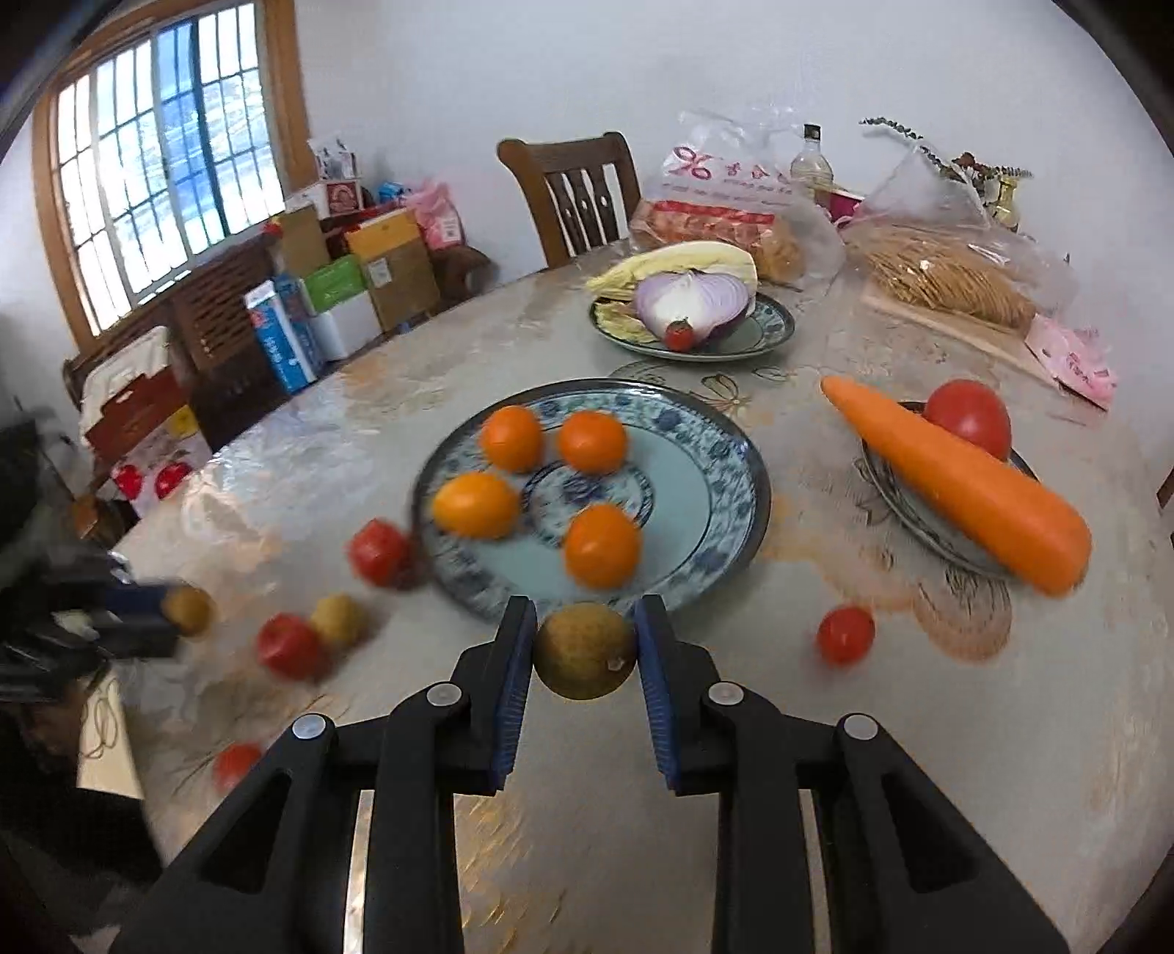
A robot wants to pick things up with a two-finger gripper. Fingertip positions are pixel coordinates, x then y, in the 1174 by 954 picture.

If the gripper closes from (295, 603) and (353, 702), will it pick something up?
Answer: Yes

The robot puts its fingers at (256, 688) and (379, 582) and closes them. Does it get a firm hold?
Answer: No

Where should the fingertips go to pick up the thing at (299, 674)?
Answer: [[299, 613], [339, 695]]

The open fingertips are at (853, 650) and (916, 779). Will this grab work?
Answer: No

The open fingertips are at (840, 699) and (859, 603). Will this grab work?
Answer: Yes

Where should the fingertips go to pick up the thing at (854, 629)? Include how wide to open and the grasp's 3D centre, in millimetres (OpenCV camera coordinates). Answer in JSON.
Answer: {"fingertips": [[798, 611], [878, 677]], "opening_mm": 46, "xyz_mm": [101, 61, 156]}

